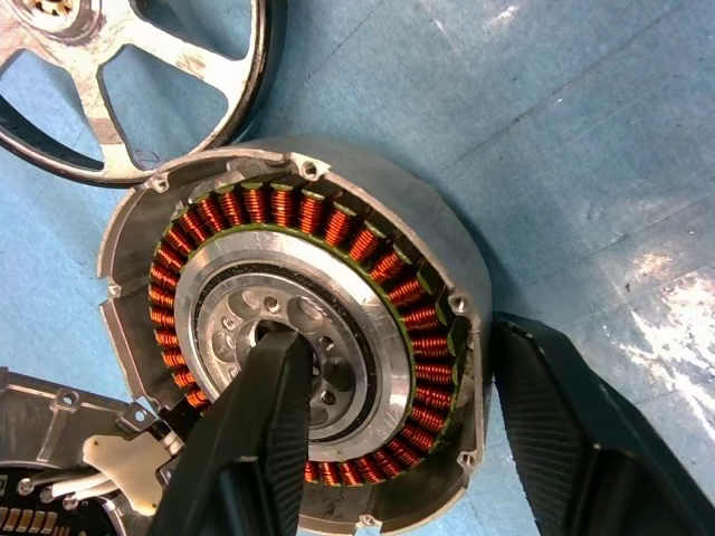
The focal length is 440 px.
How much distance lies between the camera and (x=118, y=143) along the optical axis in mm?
110

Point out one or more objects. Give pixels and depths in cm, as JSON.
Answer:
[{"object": "motor housing", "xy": [349, 348], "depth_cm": 9.6}, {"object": "copper windings", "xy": [375, 268], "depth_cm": 8.9}]

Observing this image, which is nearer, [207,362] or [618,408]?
[618,408]

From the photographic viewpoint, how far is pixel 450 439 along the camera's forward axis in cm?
10.3

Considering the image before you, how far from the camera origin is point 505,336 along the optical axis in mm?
95

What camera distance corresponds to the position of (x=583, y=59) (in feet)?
0.27

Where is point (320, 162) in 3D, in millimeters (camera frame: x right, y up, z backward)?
(-8, 22, -87)

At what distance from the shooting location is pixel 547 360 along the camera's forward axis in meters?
0.08

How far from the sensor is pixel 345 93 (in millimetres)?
104

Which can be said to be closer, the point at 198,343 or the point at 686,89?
the point at 686,89

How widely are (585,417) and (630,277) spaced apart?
1.79 inches

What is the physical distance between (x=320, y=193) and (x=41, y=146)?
89mm

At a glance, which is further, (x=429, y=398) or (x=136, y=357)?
(x=136, y=357)

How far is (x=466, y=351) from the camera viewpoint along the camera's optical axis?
9.4cm

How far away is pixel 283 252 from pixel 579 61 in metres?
0.07

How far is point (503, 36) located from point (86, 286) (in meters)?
0.19

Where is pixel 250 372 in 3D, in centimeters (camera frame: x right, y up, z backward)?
(-1.9, -1.8, -7.9)

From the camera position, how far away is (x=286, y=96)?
0.11 m
